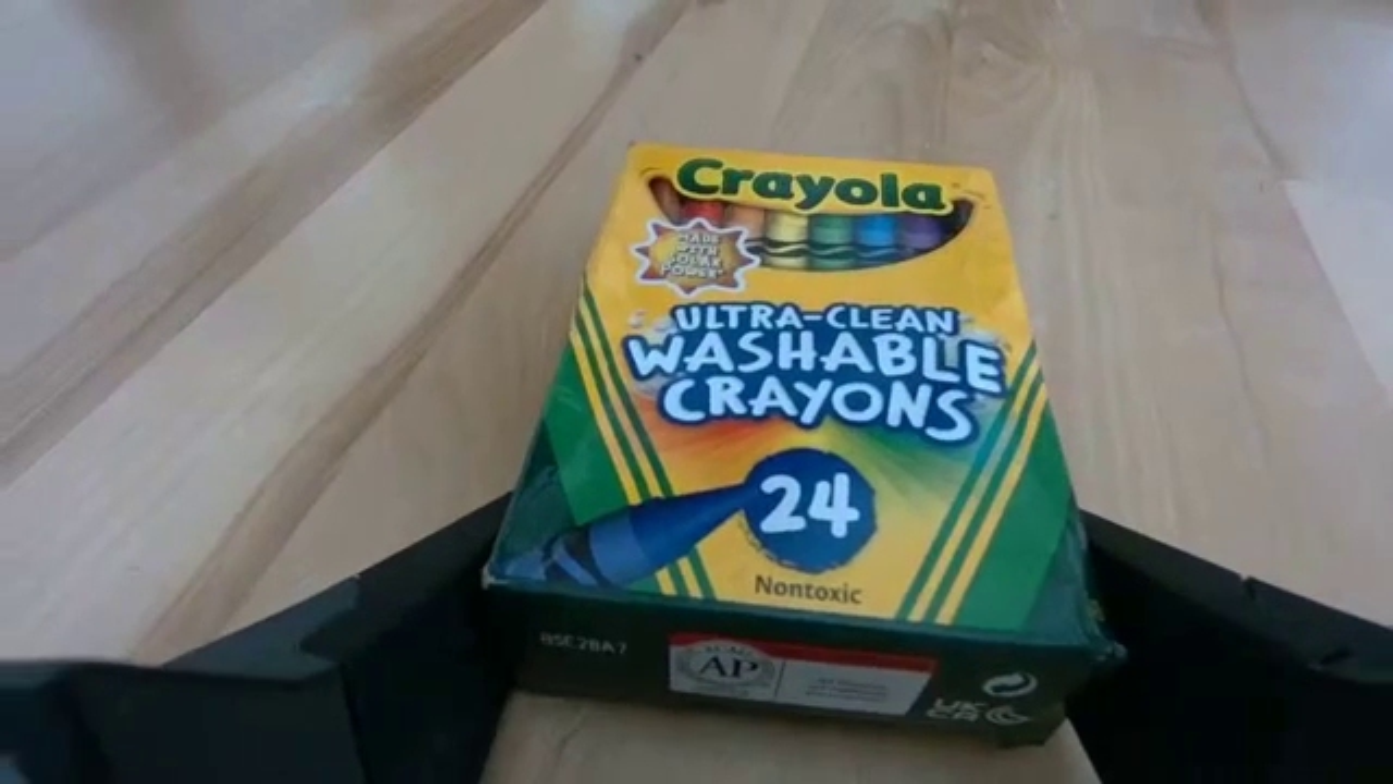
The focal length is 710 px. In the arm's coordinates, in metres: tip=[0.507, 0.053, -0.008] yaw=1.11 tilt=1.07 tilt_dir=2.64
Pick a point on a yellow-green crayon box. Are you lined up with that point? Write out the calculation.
Yellow-green crayon box: pixel (791, 543)
Where the gripper would land, going straight down: (767, 515)
Offset right in the picture ≈ -0.003 m
Offset up in the picture ≈ -0.019 m
Picture right, in the arm's axes = (cos(yaw), sin(yaw)) = (cos(1.11), sin(1.11)) = (0.445, 0.896)
Picture up, in the arm's axes = (-sin(yaw), cos(yaw)) = (-0.896, 0.445)
Move = offset right · picture right + offset up · picture up = -0.003 · (0.445, 0.896) + (-0.019) · (-0.896, 0.445) = (0.016, -0.011) m
Goal = tip + move = (0.507, 0.053) + (0.016, -0.011) = (0.523, 0.042) m
Length of the move = √(0.016² + (-0.011)²) = 0.019 m
Lined up (within 0.02 m)? 0.019 < 0.02, so yes
